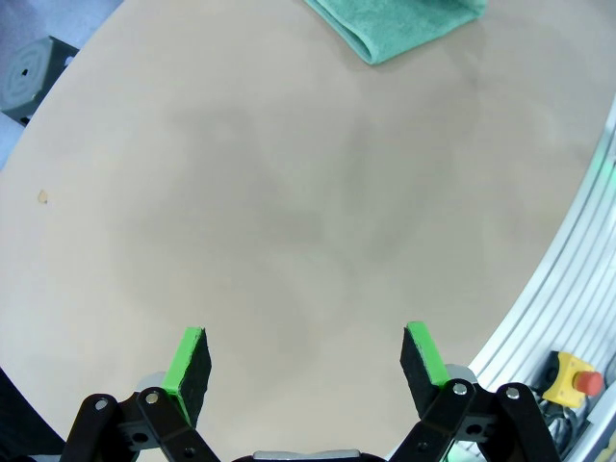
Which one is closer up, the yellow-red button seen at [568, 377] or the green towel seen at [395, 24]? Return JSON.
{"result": "green towel"}

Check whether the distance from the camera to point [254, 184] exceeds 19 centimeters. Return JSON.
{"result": true}

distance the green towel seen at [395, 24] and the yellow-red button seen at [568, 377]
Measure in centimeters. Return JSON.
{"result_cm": 54.1}

